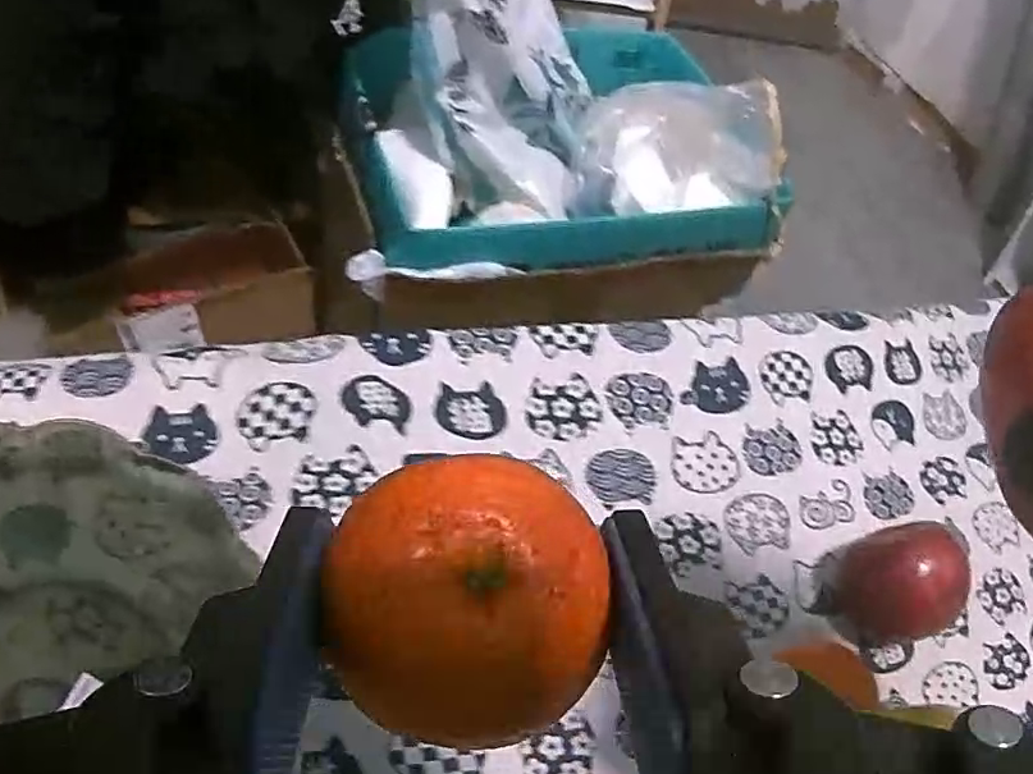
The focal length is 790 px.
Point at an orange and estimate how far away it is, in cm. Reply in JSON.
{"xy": [467, 567], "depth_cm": 9.7}
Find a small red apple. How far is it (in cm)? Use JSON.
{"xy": [901, 584], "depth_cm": 32.9}
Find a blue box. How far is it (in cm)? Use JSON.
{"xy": [609, 59], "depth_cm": 77.9}
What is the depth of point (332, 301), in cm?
75.9
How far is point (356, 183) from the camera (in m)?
0.613
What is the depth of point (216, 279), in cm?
77.2
